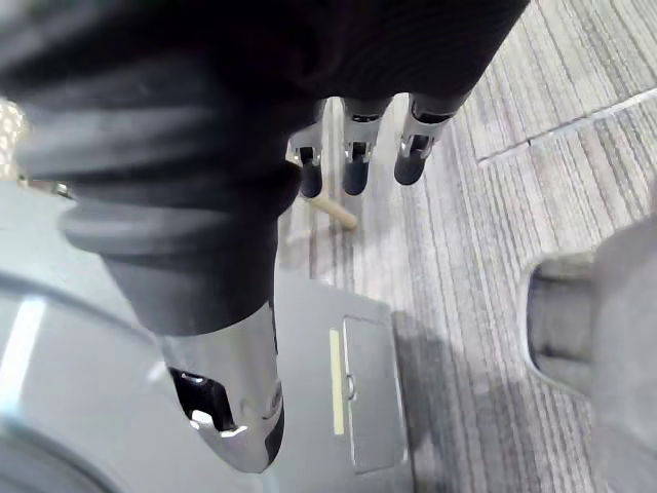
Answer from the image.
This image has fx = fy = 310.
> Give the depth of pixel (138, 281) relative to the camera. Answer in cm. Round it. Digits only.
6
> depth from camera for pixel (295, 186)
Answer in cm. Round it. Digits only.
7
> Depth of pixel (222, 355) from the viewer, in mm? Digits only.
69
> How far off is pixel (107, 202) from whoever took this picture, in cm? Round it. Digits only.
5
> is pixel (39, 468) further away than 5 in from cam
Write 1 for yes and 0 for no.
1
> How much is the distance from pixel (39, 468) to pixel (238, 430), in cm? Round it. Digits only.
17
